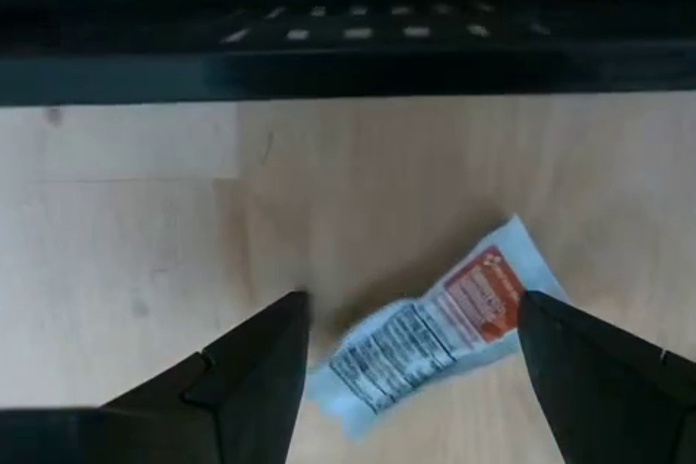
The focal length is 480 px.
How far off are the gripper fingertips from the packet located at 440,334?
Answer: 9 millimeters
